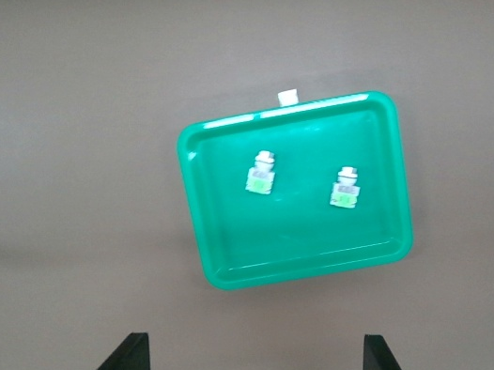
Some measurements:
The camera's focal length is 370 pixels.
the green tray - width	0.33 m
